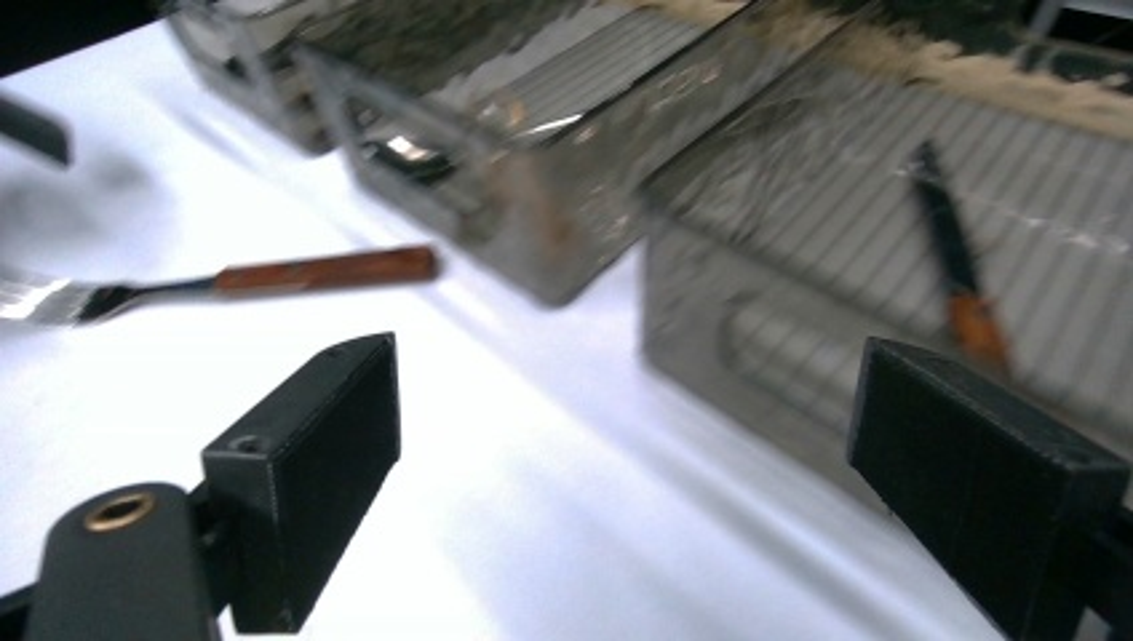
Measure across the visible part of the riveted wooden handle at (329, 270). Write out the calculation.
True span ≈ 9.9 cm
Edge pixels: (214, 279), (435, 262)
Span in pixels = √((435 - 214)² + (279 - 262)²) = 222 px
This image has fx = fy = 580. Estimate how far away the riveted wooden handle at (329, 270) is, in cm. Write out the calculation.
Distance = focal length · true span / span in pixels = 580 · 9.9 / 222 = 25.9 cm
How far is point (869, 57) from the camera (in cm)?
25.6
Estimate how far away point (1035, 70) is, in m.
0.286
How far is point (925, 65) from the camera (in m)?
0.314
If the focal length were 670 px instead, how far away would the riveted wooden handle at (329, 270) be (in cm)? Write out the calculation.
Distance = focal length · true span / span in pixels = 670 · 9.9 / 222 = 29.9 cm
